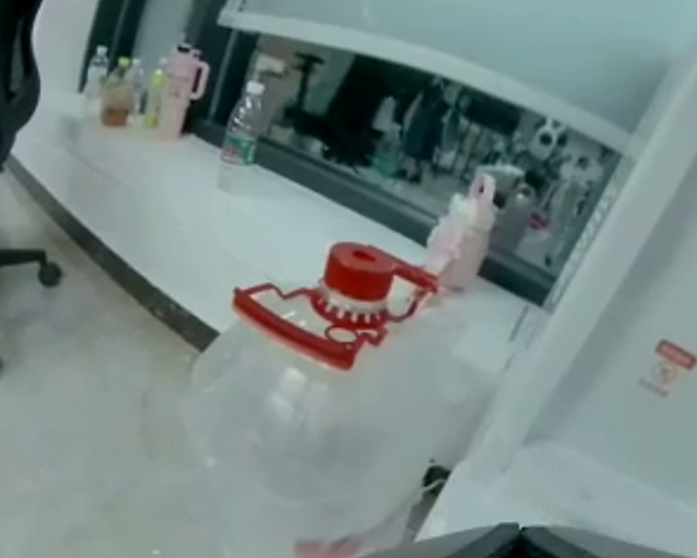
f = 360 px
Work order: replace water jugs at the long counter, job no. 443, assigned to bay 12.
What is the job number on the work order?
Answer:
Job no. 443
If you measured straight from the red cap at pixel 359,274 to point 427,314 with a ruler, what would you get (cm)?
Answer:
12.1 cm
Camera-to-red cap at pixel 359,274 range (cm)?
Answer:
About 31.5 cm.
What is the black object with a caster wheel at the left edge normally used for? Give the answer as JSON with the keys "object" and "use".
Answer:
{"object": "office chair", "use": "sitting"}
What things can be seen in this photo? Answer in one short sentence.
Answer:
There is a large clear jug, several drink bottles, a pink tumbler, a long white counter, a window and part of a black chair.
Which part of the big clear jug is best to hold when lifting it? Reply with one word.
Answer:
Handle
